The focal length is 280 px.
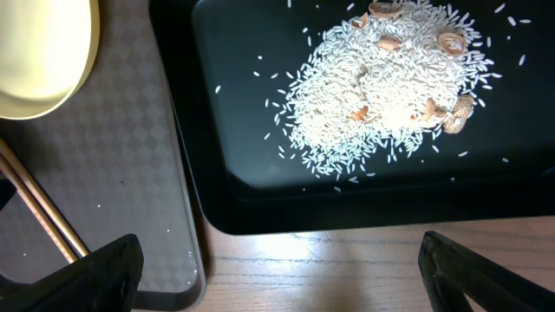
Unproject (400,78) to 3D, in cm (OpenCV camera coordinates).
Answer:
(8.7, -5.3, 19.4)

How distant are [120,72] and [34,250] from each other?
0.243m

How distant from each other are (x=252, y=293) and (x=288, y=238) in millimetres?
77

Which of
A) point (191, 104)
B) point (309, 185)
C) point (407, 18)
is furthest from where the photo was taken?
point (309, 185)

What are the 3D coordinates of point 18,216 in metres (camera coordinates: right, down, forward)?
(-0.280, 0.067, 0.305)

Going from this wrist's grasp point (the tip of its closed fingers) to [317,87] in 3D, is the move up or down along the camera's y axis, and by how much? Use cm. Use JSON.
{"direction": "up", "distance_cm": 8.4}

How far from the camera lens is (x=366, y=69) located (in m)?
0.197

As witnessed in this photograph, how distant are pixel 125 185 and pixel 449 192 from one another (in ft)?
0.925

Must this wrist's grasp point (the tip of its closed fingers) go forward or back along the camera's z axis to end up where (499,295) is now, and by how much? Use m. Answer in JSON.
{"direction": "back", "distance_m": 0.036}

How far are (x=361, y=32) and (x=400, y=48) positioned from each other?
2.8 centimetres

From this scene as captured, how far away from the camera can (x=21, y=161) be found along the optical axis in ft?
0.926

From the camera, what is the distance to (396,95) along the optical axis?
0.649 ft

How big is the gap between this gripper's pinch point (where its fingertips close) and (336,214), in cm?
12.9

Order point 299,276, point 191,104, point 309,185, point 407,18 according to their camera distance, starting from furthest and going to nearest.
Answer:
point 299,276, point 309,185, point 191,104, point 407,18

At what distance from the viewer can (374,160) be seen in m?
0.220

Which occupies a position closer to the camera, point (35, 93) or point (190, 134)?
point (190, 134)

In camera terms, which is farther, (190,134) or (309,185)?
(309,185)

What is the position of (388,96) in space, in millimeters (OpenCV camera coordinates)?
(81, -41, 199)

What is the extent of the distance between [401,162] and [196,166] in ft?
0.515

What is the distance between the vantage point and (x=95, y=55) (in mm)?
235

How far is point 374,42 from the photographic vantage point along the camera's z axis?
0.631 feet

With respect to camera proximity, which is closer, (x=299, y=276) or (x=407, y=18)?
(x=407, y=18)

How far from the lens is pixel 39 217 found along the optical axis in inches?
11.64

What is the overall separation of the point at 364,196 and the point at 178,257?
19.2cm

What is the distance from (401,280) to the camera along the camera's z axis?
25.0 cm

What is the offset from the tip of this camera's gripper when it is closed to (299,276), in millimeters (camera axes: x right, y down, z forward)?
(24, 82, 174)

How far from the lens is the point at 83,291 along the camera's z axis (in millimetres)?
72
